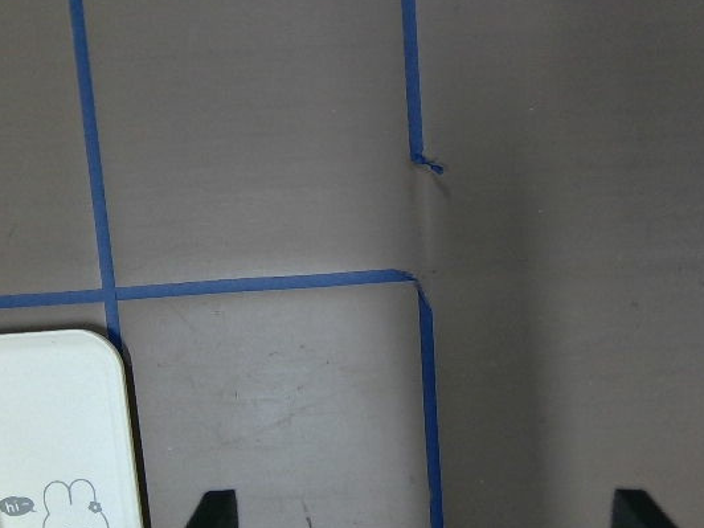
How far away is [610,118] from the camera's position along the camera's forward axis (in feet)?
1.460

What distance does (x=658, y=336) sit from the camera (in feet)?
1.501

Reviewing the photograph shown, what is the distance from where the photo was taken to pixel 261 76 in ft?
1.495

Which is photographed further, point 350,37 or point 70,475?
point 70,475

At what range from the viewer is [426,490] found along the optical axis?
0.478 meters

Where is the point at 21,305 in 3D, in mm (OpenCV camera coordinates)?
(-252, 32, 481)

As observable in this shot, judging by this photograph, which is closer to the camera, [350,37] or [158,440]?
[350,37]

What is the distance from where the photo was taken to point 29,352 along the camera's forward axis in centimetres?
48.2

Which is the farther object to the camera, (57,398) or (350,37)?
(57,398)

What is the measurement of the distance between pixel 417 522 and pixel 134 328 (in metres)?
0.268

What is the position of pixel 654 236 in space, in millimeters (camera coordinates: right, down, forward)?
(227, -21, 451)

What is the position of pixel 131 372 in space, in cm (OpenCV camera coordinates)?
(-17.0, 8.4, 48.2)

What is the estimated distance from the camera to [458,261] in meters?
0.461

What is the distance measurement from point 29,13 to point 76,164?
111mm

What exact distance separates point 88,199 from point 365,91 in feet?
0.728

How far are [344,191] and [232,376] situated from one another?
16.7 cm

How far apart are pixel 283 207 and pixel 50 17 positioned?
215mm

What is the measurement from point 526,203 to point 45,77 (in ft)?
1.198

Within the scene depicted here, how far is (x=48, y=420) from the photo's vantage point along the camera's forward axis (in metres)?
0.487

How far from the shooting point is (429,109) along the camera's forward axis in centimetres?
45.1

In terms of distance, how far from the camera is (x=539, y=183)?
1.483ft
